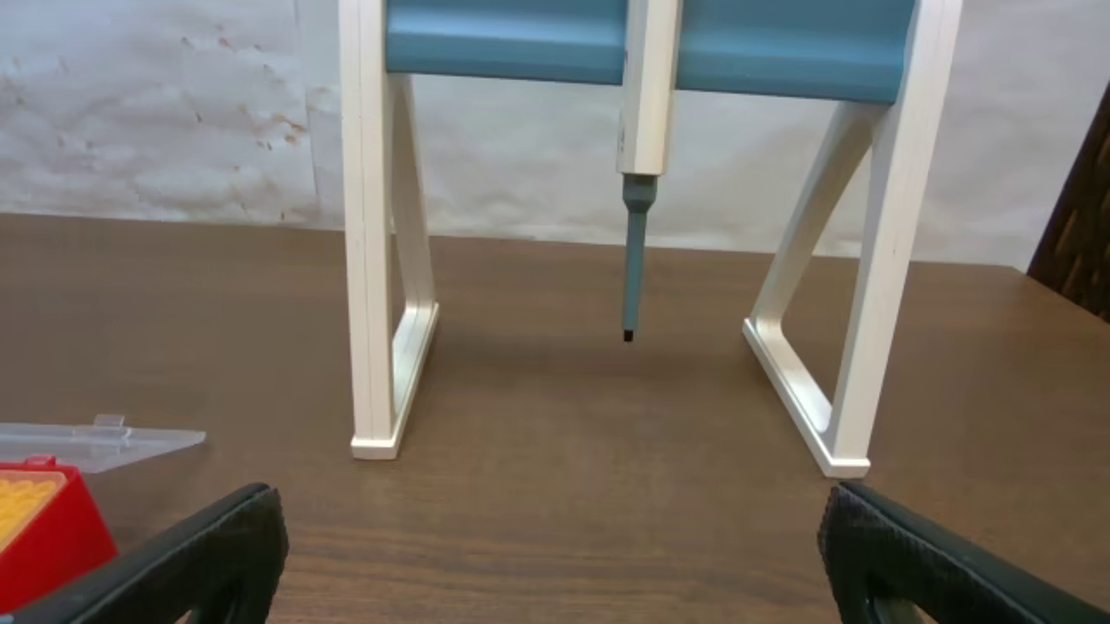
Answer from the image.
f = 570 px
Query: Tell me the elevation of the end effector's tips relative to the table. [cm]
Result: 17.6
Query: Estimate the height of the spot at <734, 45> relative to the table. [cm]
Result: 22.9
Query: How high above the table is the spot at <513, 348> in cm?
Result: 0.0
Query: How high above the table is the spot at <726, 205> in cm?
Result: 4.9
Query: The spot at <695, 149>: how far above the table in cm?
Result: 10.7
